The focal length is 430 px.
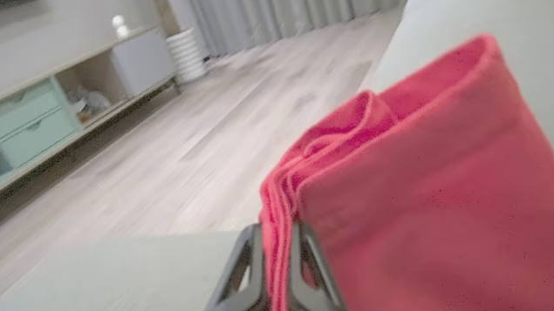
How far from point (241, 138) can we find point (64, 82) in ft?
4.535

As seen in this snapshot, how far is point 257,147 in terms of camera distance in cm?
176.2

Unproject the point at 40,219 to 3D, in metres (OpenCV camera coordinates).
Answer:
(-1.044, 0.281, 1.863)

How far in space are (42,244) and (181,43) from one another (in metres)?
2.130

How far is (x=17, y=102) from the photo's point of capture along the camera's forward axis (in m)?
2.086

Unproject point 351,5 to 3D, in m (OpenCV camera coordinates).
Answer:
(0.594, -1.193, 3.605)

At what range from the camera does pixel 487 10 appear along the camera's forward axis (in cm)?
100.5

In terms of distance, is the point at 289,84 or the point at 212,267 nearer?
the point at 212,267

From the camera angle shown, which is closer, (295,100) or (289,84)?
(295,100)

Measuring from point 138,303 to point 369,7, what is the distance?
139.14 inches

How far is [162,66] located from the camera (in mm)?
3069

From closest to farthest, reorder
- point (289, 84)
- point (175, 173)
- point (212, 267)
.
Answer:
1. point (212, 267)
2. point (175, 173)
3. point (289, 84)

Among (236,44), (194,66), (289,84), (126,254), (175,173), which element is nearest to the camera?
(126,254)

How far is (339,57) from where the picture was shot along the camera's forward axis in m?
2.653

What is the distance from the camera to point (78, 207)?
183.2 centimetres

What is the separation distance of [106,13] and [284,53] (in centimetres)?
128.2

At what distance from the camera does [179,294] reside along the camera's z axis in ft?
1.286

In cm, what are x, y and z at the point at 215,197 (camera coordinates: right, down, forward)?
(-21.4, 14.7, 148.3)

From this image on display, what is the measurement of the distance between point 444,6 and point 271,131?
0.891m

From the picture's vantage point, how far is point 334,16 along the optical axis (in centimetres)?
368.2

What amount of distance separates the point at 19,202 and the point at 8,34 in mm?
956

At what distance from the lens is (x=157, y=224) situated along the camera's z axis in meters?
1.435

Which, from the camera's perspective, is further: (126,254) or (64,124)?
(64,124)
